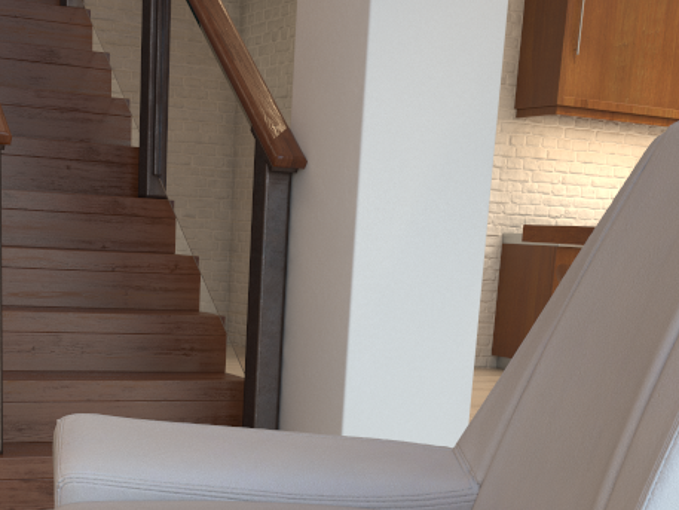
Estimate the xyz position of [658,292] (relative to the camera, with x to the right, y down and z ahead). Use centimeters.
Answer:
(40, 5, 169)

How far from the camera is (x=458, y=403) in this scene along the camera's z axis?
401 cm

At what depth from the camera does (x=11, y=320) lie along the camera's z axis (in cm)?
419

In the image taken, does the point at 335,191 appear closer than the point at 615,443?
No

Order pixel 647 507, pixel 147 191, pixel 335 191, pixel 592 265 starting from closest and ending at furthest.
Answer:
pixel 647 507
pixel 592 265
pixel 335 191
pixel 147 191

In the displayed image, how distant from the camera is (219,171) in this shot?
451cm

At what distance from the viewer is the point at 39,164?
4.99m

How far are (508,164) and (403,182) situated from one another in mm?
5515

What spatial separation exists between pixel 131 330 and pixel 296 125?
86 centimetres

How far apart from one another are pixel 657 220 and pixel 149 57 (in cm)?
343

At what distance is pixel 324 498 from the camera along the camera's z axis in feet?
6.48

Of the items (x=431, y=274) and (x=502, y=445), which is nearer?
(x=502, y=445)

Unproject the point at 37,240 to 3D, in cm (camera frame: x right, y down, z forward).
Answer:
(-107, -5, 474)

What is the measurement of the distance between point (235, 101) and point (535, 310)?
4861 millimetres

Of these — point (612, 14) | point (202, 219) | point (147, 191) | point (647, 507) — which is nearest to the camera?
point (647, 507)

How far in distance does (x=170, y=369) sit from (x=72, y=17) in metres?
1.98

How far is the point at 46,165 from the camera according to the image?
500cm

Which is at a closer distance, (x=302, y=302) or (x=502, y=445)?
(x=502, y=445)

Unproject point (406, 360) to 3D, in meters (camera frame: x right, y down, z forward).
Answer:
(0.20, 0.31, 3.91)

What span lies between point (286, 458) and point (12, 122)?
348cm

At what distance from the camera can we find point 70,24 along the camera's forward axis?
5.81 metres

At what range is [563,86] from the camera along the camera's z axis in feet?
29.2

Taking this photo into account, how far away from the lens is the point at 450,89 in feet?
12.9
